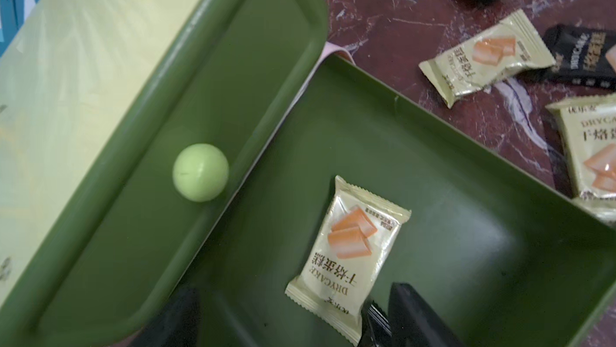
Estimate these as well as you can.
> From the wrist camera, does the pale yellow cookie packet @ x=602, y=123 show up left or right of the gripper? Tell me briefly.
Right, as far as I can tell.
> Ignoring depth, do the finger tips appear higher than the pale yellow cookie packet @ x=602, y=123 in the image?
No.
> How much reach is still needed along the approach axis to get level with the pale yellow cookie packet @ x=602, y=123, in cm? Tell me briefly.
The pale yellow cookie packet @ x=602, y=123: 12.1 cm.
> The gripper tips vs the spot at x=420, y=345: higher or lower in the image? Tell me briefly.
The gripper tips are higher in the image.
